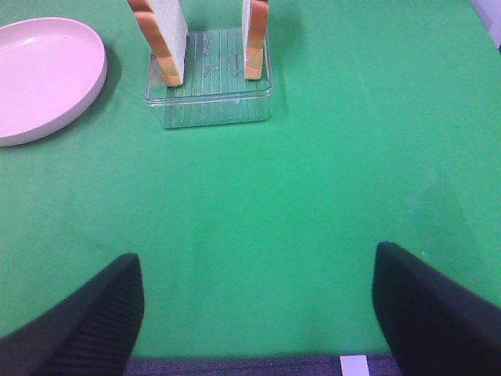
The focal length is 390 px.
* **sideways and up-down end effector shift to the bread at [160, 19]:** Left by 80mm / up by 77mm.
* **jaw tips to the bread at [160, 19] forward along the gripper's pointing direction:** 308mm.
